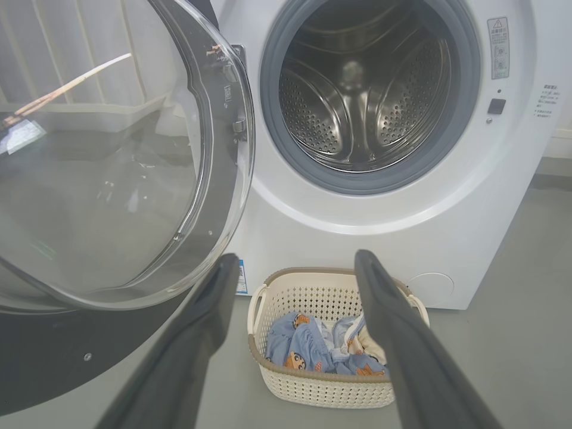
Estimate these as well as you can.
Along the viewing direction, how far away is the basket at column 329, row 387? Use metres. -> 0.442 m
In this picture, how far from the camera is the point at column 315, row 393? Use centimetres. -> 45.9 cm
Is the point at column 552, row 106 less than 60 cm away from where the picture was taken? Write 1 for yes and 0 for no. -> 1
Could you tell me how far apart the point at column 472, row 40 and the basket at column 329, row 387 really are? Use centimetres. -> 54.3 cm
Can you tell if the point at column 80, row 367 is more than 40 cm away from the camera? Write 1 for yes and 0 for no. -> 0
